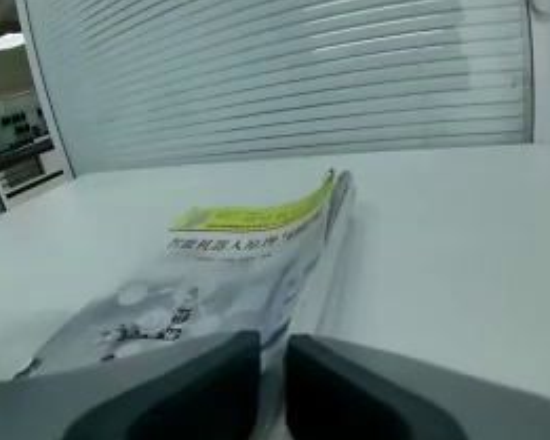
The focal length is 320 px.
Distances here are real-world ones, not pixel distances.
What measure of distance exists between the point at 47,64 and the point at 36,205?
1.343 feet

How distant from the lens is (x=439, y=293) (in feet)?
0.628

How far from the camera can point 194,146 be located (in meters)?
0.610

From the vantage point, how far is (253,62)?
484 millimetres

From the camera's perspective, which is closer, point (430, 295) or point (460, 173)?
point (430, 295)

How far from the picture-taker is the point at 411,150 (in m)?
0.440

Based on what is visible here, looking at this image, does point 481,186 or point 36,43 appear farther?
point 36,43

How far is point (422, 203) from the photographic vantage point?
299 millimetres

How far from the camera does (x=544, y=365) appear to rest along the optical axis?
0.127m

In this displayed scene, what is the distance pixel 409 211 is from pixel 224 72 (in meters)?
0.400

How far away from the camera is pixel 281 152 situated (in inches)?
21.35

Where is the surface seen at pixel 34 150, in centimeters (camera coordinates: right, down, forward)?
(-161.2, -42.9, 178.5)

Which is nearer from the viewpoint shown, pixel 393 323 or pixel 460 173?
pixel 393 323

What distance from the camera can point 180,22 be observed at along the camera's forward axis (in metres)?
0.497

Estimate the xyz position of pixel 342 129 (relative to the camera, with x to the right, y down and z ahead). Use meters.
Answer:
(0.108, -0.143, 0.483)

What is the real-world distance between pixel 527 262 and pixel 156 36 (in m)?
0.654

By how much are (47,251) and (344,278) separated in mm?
369

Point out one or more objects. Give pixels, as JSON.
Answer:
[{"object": "pages", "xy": [205, 281]}]
